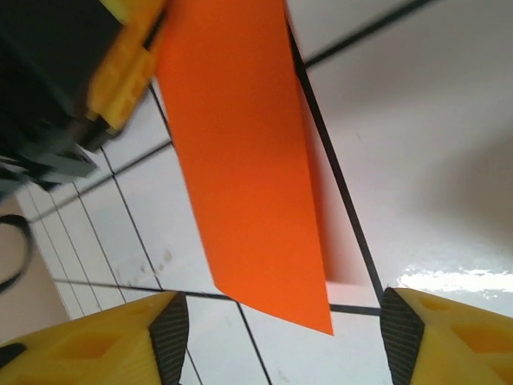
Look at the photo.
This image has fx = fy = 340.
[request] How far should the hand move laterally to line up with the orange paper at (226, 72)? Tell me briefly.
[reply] From here, 24 millimeters left.
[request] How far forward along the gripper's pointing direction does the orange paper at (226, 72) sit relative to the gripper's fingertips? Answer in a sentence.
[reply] I'd say 86 millimeters.
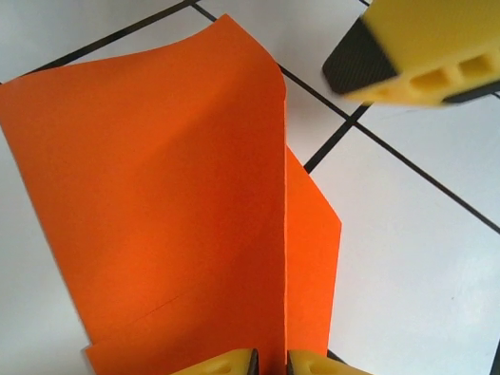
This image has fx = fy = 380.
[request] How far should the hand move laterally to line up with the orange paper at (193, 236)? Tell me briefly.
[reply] From here, 26 millimeters left.
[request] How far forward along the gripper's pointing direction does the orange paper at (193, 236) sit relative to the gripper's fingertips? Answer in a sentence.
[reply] I'd say 41 millimeters.
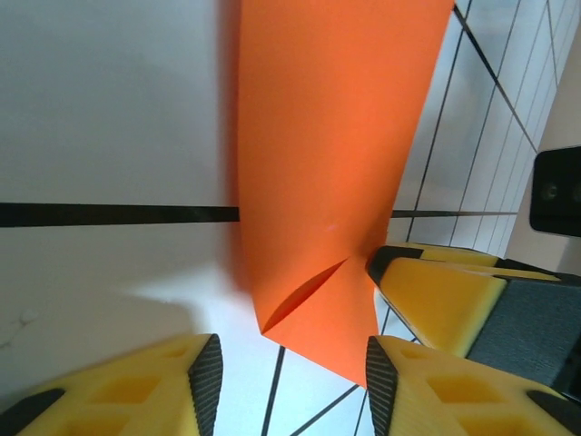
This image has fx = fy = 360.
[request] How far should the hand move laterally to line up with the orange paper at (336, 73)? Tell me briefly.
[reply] From here, 12 millimeters right.
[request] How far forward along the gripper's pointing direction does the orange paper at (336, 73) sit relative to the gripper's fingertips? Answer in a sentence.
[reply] I'd say 42 millimeters.
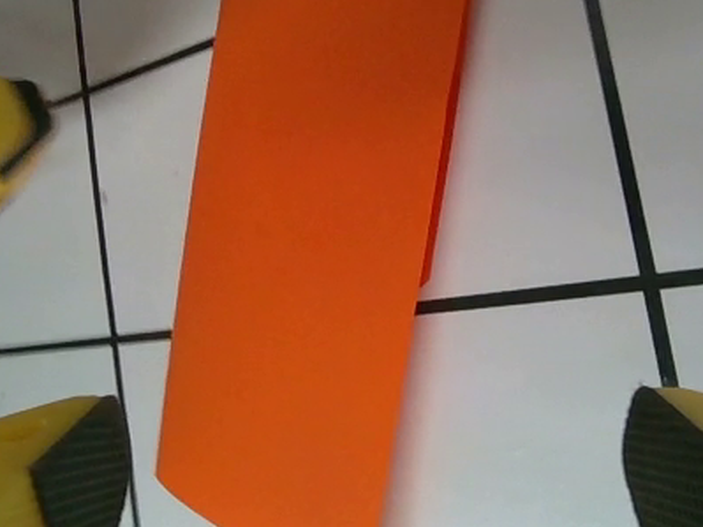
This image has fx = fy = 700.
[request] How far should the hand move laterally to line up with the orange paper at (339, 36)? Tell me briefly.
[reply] From here, 9 millimeters left.
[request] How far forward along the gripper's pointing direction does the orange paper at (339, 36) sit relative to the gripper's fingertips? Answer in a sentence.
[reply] I'd say 147 millimeters.
